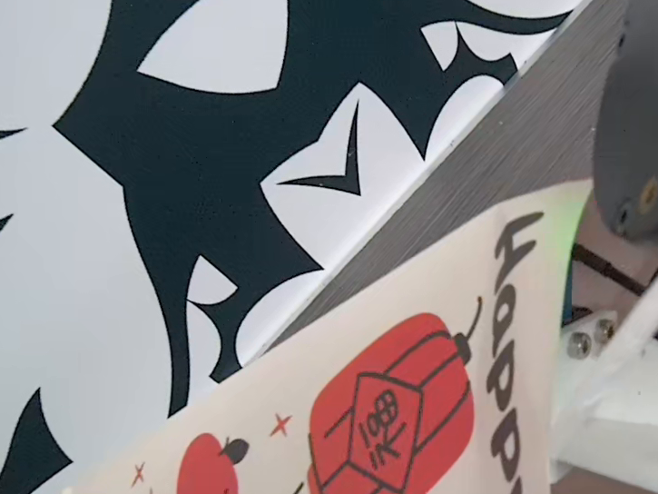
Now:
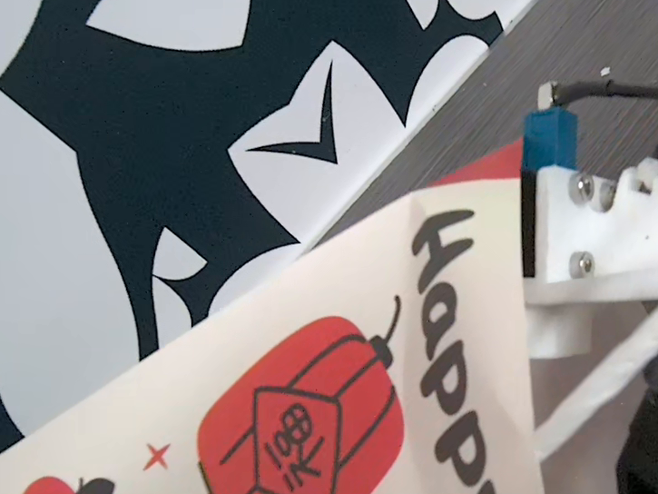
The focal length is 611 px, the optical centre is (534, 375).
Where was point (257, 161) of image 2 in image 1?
[287, 193]
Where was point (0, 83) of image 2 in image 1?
[58, 125]
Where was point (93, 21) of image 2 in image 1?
[143, 67]
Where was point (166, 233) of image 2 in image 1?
[201, 262]
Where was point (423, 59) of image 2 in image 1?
[442, 98]
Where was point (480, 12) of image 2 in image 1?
[496, 54]
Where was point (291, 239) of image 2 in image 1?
[316, 266]
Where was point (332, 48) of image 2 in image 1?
[359, 89]
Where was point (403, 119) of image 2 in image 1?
[423, 154]
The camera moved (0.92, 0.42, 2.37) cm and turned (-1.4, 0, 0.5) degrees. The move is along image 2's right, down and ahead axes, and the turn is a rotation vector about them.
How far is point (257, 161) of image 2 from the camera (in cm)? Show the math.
Match in image 1: (287, 193)
Lens distortion: small, but non-square pixels can throw off triangulation
Estimated depth ≈ 43.2 cm
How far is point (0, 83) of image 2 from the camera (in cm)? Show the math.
Match in image 1: (58, 125)
Lens distortion: small, but non-square pixels can throw off triangulation
Estimated depth ≈ 32.5 cm
